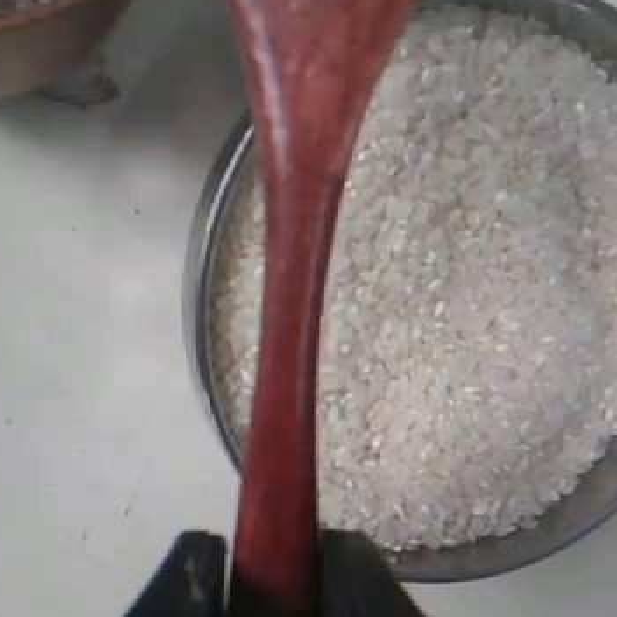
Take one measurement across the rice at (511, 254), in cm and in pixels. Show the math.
Physical size ≈ 12.4 cm
Endpoints: (455, 544), (554, 35)
Size in pixels = √((554 - 455)² + (544 - 35)²) = 519 px
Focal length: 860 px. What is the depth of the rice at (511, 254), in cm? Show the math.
Depth = focal length · physical size / size in pixels = 860 · 12.4 / 519 = 20.5 cm
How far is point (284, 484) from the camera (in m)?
0.102
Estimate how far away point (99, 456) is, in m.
0.247
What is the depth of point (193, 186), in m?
0.235
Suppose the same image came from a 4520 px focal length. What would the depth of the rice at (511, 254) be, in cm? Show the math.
Depth = focal length · physical size / size in pixels = 4520 · 12.4 / 519 = 108.0 cm
